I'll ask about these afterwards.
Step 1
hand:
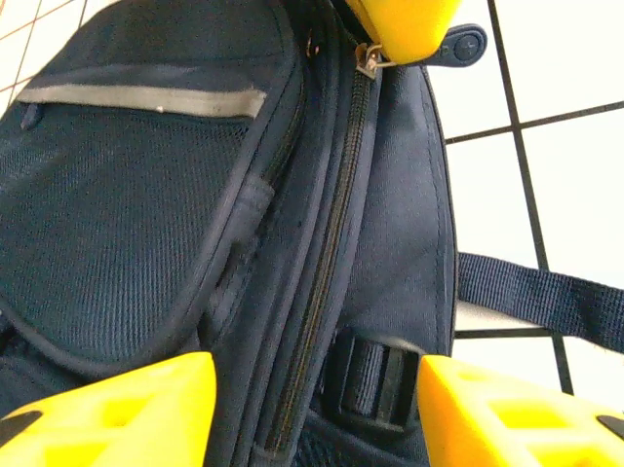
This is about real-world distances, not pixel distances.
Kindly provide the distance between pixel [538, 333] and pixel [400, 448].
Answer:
approx 7.7 cm
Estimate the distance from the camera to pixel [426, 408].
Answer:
Somewhere near 8.8 cm.
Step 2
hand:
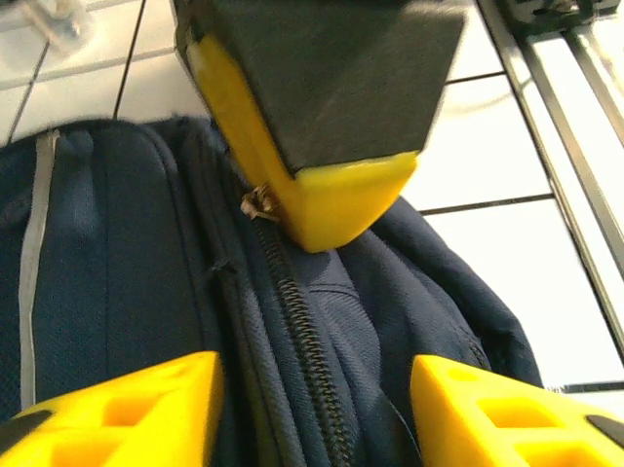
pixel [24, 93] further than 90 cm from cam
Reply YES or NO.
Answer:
NO
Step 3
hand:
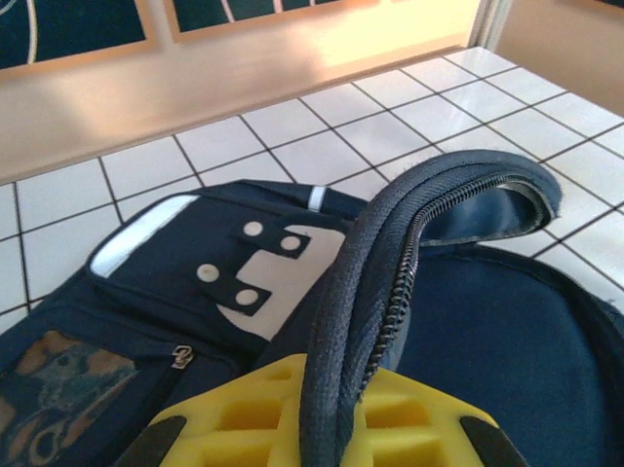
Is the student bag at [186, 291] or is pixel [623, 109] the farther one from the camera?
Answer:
Pixel [623, 109] is the farther one.
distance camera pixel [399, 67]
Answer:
Maybe 67.3 cm.
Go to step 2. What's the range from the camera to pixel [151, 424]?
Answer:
It's about 6.1 cm away.
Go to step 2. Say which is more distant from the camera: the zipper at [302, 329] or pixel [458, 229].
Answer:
Pixel [458, 229] is the more distant one.
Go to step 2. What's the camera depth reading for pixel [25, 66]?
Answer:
The camera is 37.6 cm from pixel [25, 66].
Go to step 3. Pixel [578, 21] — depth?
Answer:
62.4 cm from the camera.
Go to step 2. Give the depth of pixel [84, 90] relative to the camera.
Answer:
It's about 34.0 cm away.
